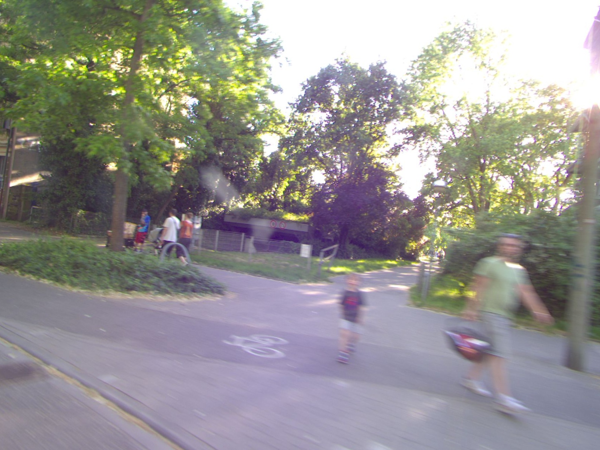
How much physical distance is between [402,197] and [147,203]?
60.1ft

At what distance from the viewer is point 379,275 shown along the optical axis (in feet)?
58.2

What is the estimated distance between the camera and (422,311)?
947cm

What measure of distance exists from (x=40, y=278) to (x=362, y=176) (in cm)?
2084

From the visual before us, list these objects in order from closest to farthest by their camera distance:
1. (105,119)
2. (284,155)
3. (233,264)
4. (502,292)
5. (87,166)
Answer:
1. (502,292)
2. (105,119)
3. (233,264)
4. (87,166)
5. (284,155)

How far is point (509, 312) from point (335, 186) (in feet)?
71.6

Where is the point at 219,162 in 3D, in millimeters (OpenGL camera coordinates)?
(-5543, 4127, -25684)

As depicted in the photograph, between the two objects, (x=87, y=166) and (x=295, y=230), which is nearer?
(x=87, y=166)

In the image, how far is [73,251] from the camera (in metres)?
8.96

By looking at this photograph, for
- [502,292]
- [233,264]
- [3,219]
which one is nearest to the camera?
[502,292]

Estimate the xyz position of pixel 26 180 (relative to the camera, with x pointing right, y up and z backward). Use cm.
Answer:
(-1613, 252, -2214)

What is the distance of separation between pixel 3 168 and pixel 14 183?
1831 mm

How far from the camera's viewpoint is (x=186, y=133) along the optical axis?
17742 mm

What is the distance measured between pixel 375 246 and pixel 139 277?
100 feet

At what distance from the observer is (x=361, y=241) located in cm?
3593

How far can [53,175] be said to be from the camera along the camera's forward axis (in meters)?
18.7

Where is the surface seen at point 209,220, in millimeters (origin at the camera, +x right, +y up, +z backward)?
(-6885, 320, -28491)

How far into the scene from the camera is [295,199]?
39327 mm

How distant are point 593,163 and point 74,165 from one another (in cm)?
2012

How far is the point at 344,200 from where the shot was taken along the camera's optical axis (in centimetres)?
2297

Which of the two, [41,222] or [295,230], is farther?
[295,230]

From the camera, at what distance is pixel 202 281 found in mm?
8382

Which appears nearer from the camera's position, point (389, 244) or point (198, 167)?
point (198, 167)
